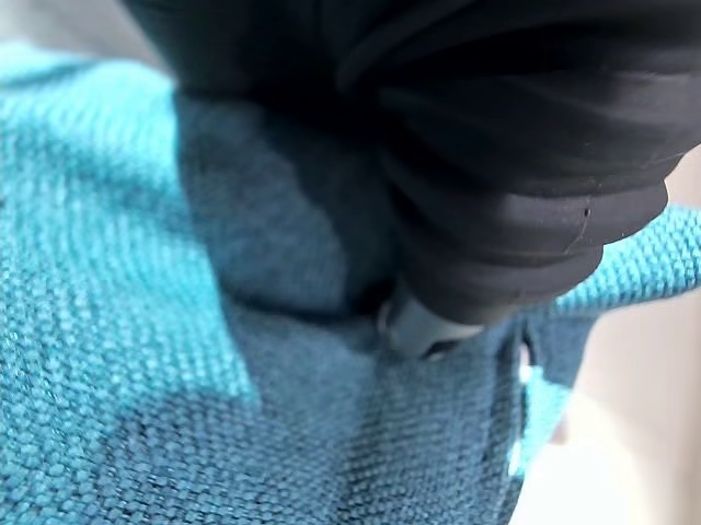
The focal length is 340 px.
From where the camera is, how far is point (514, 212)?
66mm

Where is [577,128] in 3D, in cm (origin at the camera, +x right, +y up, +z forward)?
(3.4, 2.4, 5.3)

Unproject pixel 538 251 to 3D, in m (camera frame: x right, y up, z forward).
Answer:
(0.036, 0.006, 0.069)

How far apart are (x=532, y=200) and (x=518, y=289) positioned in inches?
0.74

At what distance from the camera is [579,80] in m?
0.051

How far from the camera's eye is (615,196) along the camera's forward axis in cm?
6.6

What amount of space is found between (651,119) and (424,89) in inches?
1.42

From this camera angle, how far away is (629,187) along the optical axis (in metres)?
0.065

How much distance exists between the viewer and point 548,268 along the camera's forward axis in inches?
2.90

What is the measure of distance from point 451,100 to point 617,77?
0.024m

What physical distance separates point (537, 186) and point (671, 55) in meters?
0.024

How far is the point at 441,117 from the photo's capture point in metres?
0.065

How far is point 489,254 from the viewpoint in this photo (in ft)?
0.234

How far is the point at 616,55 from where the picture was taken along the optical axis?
0.048 meters

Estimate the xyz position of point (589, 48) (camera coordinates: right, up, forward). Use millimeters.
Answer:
(33, 33, 48)

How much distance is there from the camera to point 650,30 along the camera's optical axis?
44mm

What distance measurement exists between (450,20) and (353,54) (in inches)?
0.78
